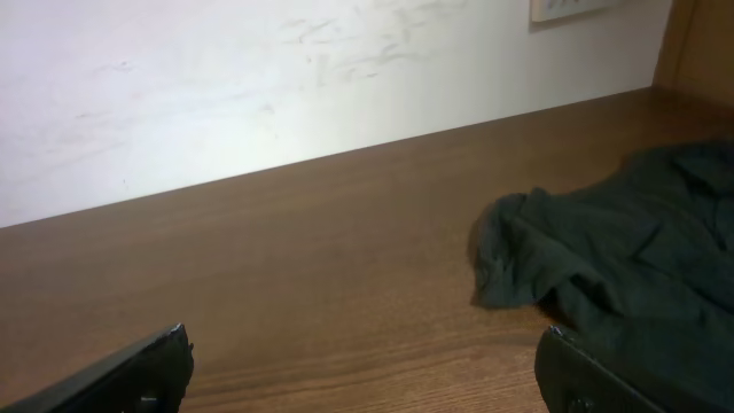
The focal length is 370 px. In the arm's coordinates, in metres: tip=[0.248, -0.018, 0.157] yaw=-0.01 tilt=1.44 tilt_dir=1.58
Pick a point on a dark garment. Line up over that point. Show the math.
Dark garment: at (617, 247)
Spot straight below the gripper: below the image
Offset right in the image ~ 0.199 m
Offset up in the image ~ 0.200 m
Image right, in the arm's axes = (cos(yaw), sin(yaw)) = (cos(-0.01), sin(-0.01)) = (1.000, -0.010)
Image up, in the arm's axes = (-sin(yaw), cos(yaw)) = (0.010, 1.000)
Move = offset right * image right + offset up * image up = 0.199 * (1.000, -0.010) + 0.200 * (0.010, 1.000) = (0.201, 0.198) m
Goal = tip + move = (0.248, -0.018) + (0.201, 0.198) = (0.449, 0.180) m
Length of the move = sqrt(0.201**2 + 0.198**2) = 0.282 m
Lined up already (within 0.02 m)? 0.282 >= 0.02, so no
